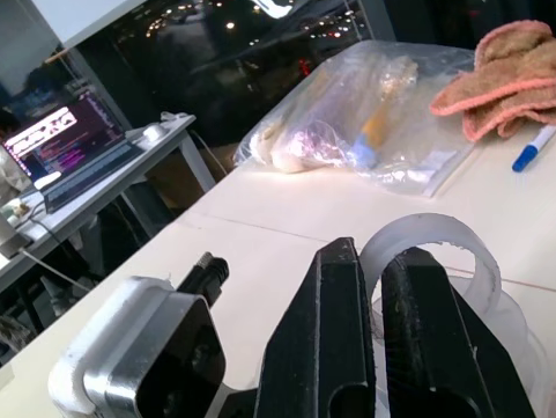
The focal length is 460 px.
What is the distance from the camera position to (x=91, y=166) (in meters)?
1.648

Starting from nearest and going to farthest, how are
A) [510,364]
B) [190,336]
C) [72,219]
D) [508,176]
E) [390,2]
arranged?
[510,364] → [190,336] → [508,176] → [390,2] → [72,219]

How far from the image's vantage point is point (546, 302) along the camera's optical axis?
12.31 inches

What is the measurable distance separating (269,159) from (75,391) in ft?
1.984

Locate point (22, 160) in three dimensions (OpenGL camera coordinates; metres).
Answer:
(-0.900, 0.170, -1.656)

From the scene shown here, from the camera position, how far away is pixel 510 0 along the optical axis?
99.8 cm

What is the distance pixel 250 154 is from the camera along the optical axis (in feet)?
2.474

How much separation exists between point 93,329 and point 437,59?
646 mm

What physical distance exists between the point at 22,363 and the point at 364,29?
0.976 m

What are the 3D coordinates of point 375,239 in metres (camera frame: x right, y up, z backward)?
(0.019, -0.006, -0.090)

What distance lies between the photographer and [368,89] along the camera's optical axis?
0.688 metres

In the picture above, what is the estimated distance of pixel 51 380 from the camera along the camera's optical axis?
12.2 centimetres

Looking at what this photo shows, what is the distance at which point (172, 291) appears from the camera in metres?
0.144

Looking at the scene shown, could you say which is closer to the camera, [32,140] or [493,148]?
[493,148]

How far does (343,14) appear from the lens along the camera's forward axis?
3.649 ft

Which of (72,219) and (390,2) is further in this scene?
(72,219)

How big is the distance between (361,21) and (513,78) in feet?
2.213

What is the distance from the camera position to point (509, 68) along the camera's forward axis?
0.520 m

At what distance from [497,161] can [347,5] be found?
0.752 m

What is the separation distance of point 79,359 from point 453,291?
0.097 meters

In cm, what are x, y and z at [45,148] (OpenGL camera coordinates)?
(-82.6, 21.3, -167.2)

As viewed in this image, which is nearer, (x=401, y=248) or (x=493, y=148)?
(x=401, y=248)

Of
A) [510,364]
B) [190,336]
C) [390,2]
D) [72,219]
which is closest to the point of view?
[510,364]
